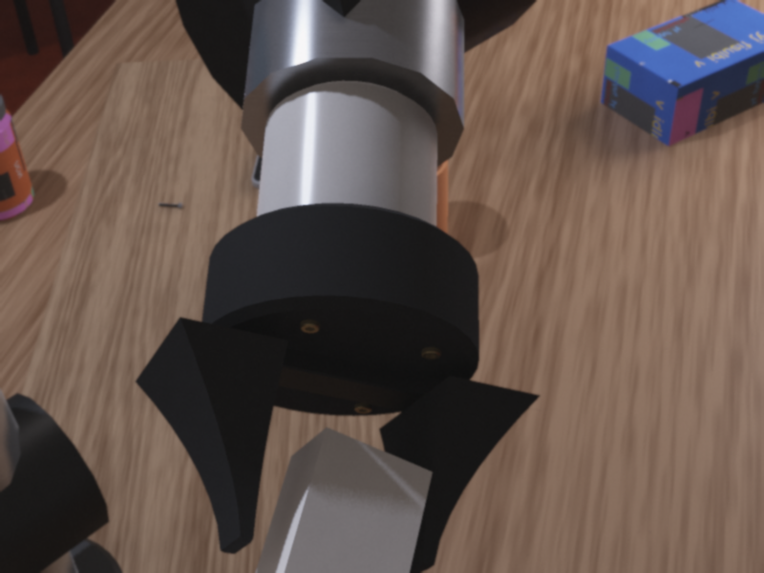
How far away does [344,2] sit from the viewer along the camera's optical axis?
0.317 meters

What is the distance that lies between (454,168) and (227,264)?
29.79 inches

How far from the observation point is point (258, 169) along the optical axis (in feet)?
3.369

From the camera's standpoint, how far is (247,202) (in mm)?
1003

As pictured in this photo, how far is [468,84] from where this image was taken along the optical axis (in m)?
1.142

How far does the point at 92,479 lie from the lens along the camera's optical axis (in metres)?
0.584

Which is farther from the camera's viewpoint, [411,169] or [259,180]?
[259,180]

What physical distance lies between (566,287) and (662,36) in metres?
0.318

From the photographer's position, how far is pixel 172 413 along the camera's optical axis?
290mm

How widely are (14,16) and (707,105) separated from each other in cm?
222.3

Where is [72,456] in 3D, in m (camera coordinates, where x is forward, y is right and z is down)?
(0.579, -0.161, 0.088)

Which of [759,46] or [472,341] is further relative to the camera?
[759,46]

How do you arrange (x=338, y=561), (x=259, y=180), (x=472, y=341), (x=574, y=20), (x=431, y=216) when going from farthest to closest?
(x=574, y=20)
(x=259, y=180)
(x=431, y=216)
(x=472, y=341)
(x=338, y=561)

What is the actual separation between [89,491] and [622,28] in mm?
852

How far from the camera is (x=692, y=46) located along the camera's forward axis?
1.057 metres

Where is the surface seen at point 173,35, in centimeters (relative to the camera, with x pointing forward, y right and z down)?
(123.9, -23.2, -27.8)

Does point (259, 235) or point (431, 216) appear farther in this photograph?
point (431, 216)

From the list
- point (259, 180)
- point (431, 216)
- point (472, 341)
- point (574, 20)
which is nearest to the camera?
point (472, 341)

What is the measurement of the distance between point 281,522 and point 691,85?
83.1cm

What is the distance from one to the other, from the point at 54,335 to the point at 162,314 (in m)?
0.085

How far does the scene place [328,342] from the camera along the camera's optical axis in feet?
0.949

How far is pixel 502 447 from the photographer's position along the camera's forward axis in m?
0.782

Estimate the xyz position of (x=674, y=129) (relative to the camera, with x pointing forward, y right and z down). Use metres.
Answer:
(1.037, 0.272, -0.146)
